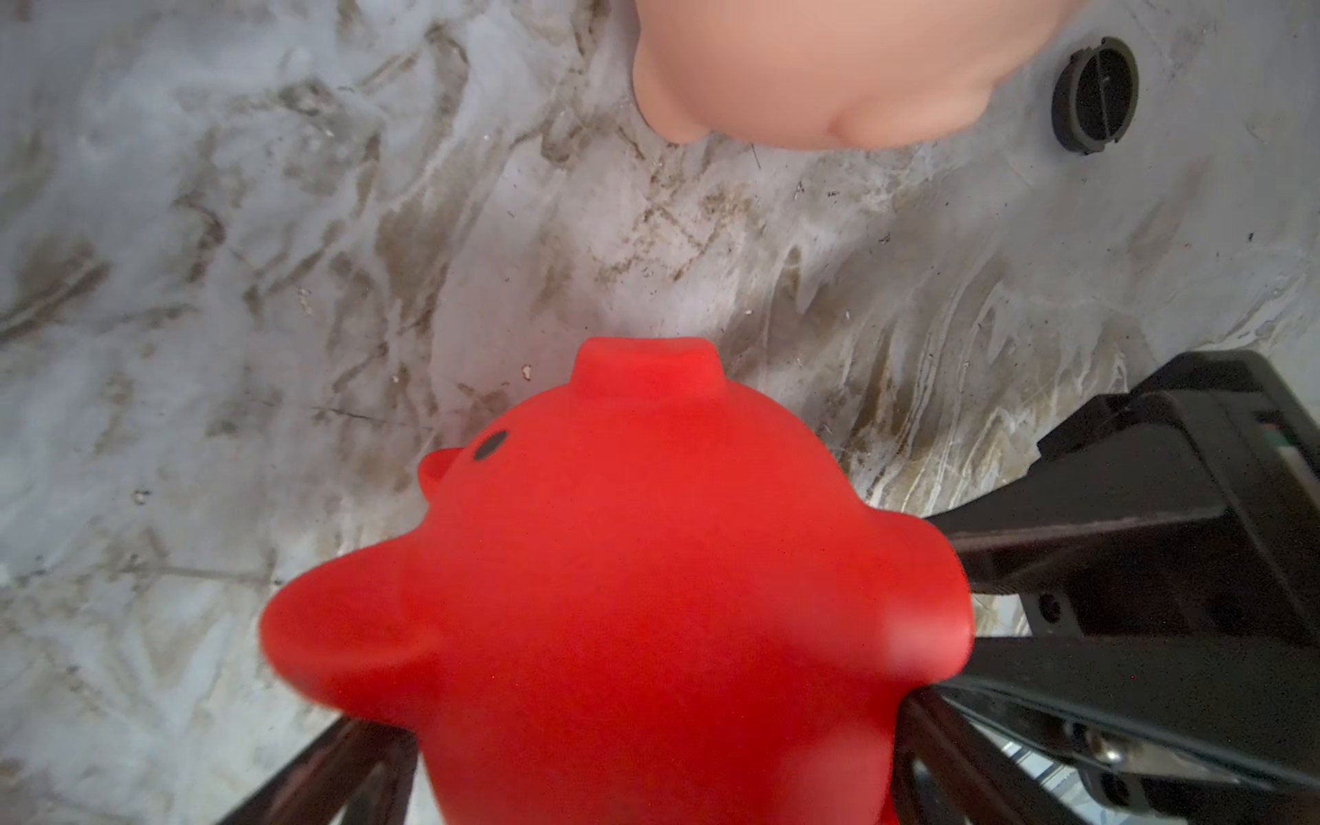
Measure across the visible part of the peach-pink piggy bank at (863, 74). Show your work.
Actual size ≈ 8.7 cm
Edge pixels: (634, 74), (1006, 74)
Apparent size = 1006 - 634 = 372 px
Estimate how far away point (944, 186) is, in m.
0.170
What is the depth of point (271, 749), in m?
0.142
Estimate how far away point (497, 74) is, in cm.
12.4
